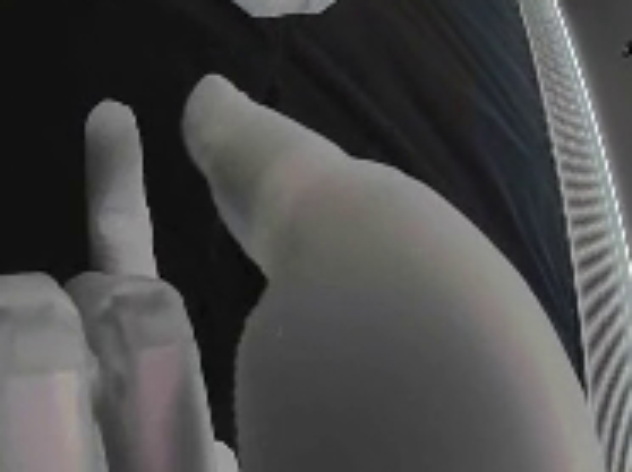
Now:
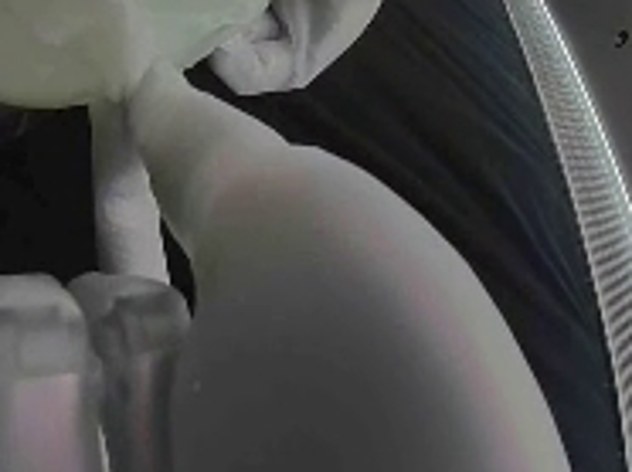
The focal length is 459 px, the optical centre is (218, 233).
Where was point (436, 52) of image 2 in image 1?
[443, 28]
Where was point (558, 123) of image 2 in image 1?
[558, 122]
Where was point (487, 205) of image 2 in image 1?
[479, 187]
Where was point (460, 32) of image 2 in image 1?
[469, 13]
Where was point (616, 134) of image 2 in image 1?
[614, 142]
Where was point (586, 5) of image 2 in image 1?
[597, 10]
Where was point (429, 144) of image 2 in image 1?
[428, 116]
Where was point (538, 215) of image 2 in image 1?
[529, 207]
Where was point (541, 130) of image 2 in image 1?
[540, 125]
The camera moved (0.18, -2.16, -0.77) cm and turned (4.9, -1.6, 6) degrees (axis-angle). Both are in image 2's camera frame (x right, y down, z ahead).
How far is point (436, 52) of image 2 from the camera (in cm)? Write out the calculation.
Same point in image 1: (443, 28)
Lens distortion: too large to triangulate
Depth ~ 139.9 cm
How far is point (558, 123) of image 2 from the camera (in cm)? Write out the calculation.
Same point in image 1: (558, 122)
Lens distortion: too large to triangulate
Depth ~ 160.3 cm
